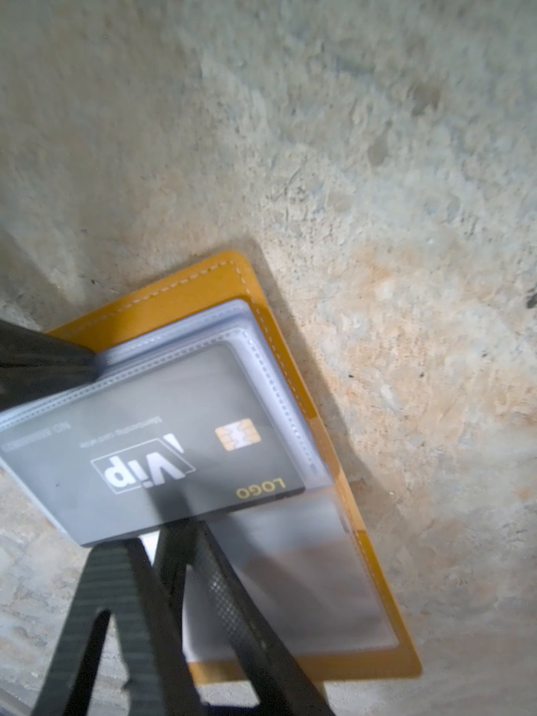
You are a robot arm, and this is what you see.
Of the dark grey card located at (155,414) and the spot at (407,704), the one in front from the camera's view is the dark grey card located at (155,414).
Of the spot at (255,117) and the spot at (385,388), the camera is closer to the spot at (255,117).
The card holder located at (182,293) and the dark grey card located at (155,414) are 0.036 metres apart.
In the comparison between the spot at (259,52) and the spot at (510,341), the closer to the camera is the spot at (259,52).
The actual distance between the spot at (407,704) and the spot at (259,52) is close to 0.327 metres.
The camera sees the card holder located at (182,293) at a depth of 0.083 metres.
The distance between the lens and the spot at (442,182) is 0.080 metres.
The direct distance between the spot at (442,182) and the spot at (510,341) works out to 0.052 metres.
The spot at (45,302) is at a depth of 0.090 metres.
